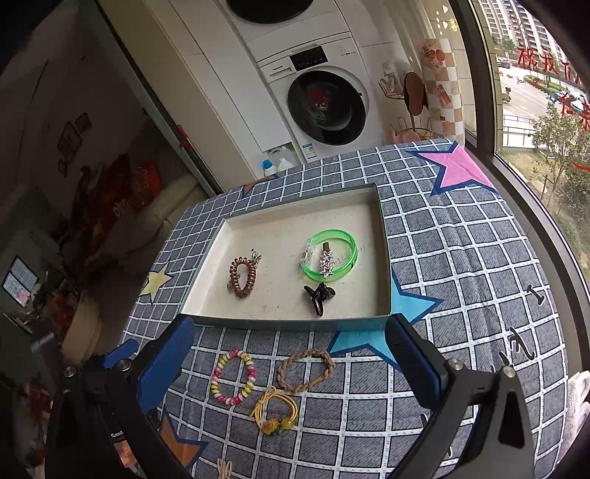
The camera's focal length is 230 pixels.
Q: Of the spot at (261, 437) and the spot at (194, 101), which lies nearer to the camera?
A: The spot at (261, 437).
Q: Of the spot at (103, 225) and the spot at (309, 88), which lies nearer to the camera?
A: The spot at (309, 88).
Q: Of the spot at (424, 392) and the spot at (269, 80), which lies nearer to the camera?
A: The spot at (424, 392).
Q: Guess how far the spot at (163, 347) is from the lens. Use inches. Roughly is fine.
A: 3 inches.
